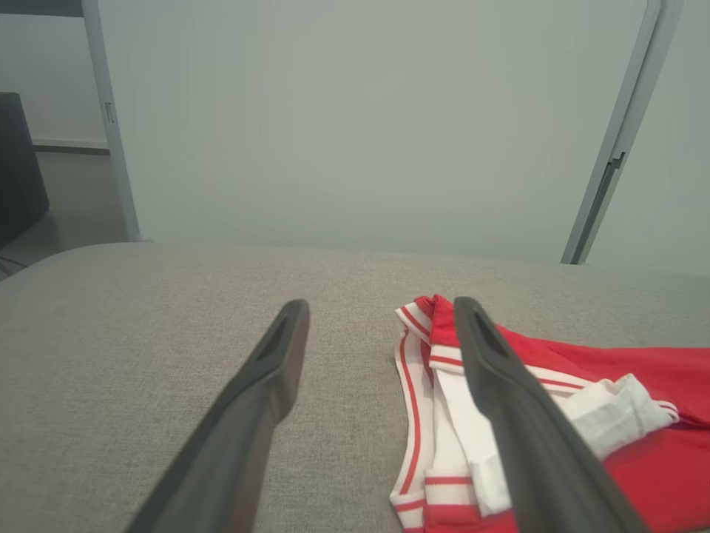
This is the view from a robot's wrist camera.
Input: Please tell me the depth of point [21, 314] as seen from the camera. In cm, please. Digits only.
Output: 33.6
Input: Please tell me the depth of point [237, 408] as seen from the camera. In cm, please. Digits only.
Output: 6.8
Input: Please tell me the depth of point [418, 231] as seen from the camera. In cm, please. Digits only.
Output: 78.5
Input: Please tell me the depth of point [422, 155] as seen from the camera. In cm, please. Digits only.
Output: 72.1
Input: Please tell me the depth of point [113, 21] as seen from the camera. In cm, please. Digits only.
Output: 63.2
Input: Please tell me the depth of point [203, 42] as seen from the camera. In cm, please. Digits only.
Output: 64.4
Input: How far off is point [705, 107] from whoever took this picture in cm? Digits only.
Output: 66.9
